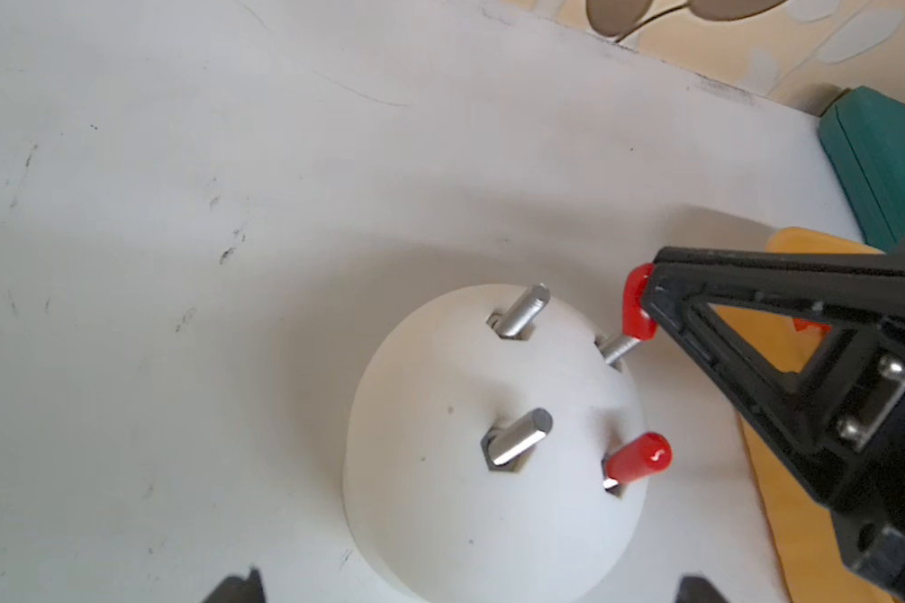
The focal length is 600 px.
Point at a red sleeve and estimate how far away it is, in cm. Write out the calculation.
Position in the image: (633, 312)
Opposite edges: (640, 266), (640, 340)
Size in pixels = 340 - 266 = 74 px
Actual size: about 2.4 cm
Depth = focal length * actual size / size in pixels = 600 * 2.4 / 74 = 19.5 cm
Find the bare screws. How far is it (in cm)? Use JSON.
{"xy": [516, 447], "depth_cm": 18.1}
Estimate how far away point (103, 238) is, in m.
0.278
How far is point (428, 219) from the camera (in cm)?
36.3
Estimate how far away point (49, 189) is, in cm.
27.9
